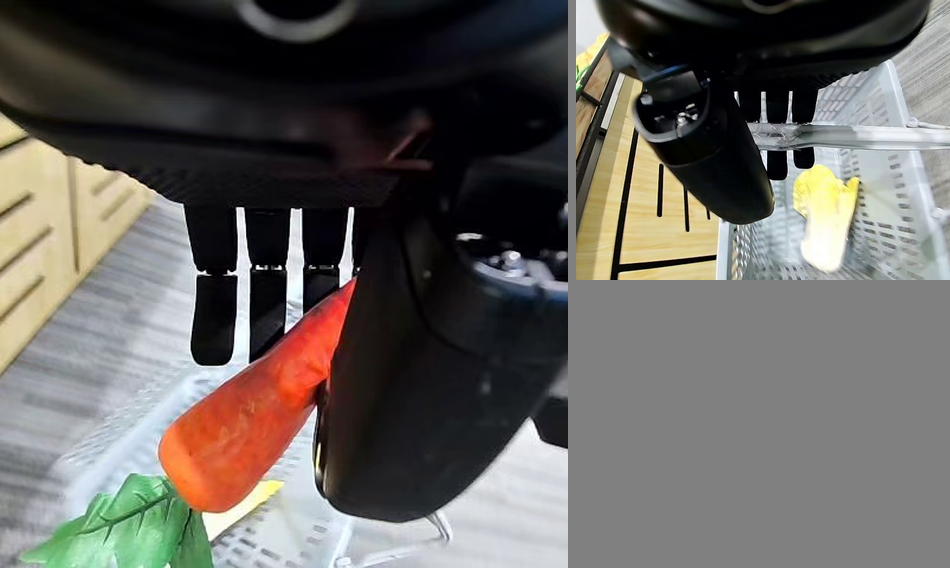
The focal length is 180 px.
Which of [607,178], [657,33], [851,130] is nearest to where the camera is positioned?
[657,33]

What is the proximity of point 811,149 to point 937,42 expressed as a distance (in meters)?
0.81

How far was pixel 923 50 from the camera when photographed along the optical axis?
24.37 inches

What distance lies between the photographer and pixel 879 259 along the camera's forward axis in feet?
0.85

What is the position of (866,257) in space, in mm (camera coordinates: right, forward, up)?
(163, 278, -178)

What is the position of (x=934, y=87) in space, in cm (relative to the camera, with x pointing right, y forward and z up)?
(54.8, 55.9, 18.4)

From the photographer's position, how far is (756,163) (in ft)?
0.24

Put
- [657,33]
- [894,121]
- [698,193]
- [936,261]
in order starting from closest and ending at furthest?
[657,33] → [698,193] → [936,261] → [894,121]

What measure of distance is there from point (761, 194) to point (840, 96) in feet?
0.93

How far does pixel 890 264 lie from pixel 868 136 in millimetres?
233

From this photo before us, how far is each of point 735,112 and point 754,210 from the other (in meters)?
0.05

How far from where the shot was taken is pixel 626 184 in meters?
0.48

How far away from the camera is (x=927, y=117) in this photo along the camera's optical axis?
54.3 centimetres

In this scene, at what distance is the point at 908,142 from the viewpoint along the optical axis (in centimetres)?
12.3

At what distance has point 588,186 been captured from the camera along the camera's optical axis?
15.30 inches

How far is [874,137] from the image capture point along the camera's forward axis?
116 mm

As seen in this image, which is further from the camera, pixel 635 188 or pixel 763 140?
pixel 635 188

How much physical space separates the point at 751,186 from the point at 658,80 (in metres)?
0.05

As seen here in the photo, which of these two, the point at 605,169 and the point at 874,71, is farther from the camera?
the point at 605,169

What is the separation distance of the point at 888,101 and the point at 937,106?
0.48m

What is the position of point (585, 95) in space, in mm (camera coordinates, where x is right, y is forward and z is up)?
(-503, 497, 142)

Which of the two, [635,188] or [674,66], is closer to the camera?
[674,66]

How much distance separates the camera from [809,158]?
149 millimetres
